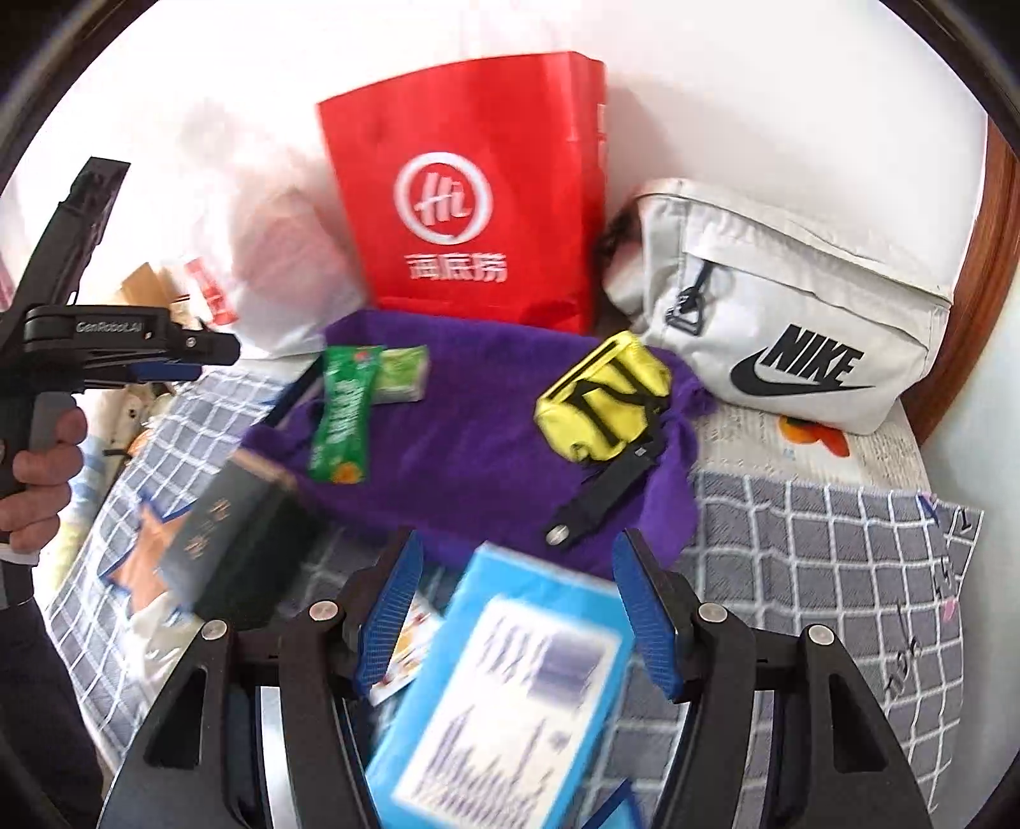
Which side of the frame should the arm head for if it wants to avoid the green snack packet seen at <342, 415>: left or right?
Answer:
right
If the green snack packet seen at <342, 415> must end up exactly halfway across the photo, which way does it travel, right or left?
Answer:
right
